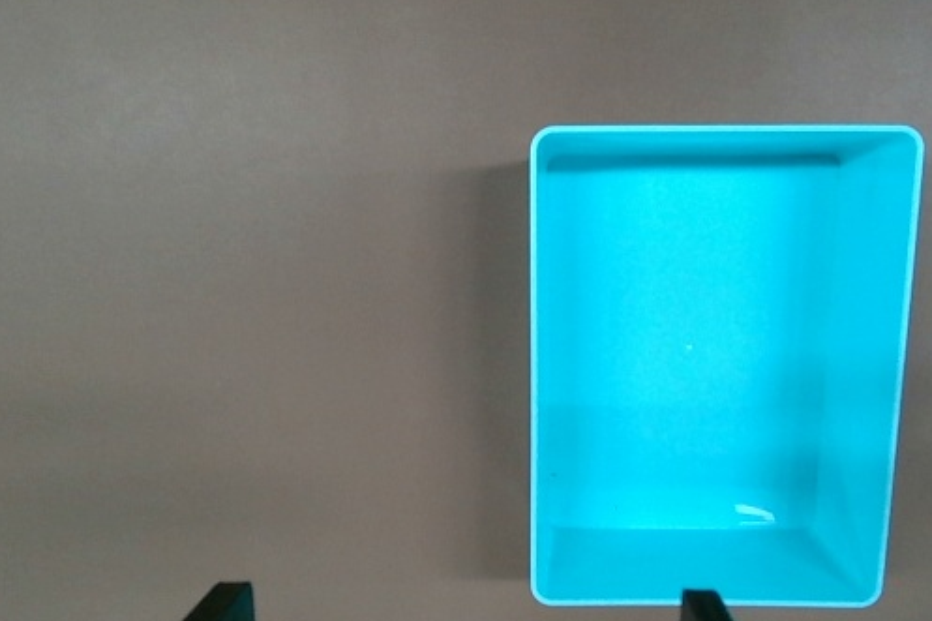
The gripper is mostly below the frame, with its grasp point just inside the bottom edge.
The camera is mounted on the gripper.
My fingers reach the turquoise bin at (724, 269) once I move 16.7 cm right, 6.6 cm up and 39.1 cm forward.
